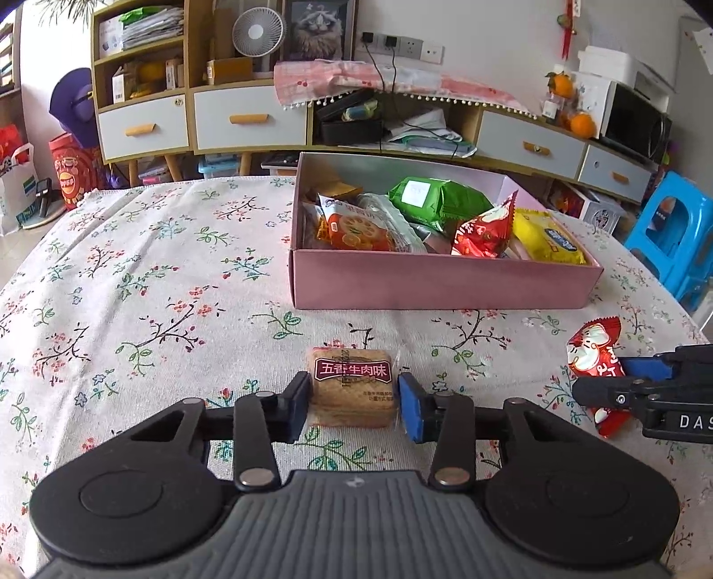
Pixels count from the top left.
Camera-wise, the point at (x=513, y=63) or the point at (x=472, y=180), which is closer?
The point at (x=472, y=180) is in front.
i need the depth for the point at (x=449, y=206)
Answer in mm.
Its depth is about 235 mm.
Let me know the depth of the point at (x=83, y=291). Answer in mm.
That's 204 mm.
